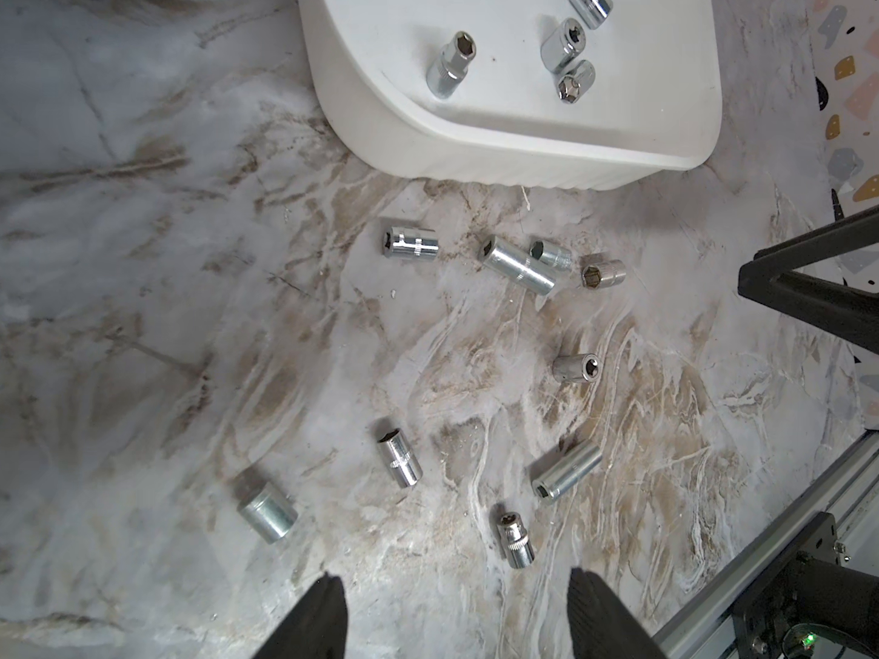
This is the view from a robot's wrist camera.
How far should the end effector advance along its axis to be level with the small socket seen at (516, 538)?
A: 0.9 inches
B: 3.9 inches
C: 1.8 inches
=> B
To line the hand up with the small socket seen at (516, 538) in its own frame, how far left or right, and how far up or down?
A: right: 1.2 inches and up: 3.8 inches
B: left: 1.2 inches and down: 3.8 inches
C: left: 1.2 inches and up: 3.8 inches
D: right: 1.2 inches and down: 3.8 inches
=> D
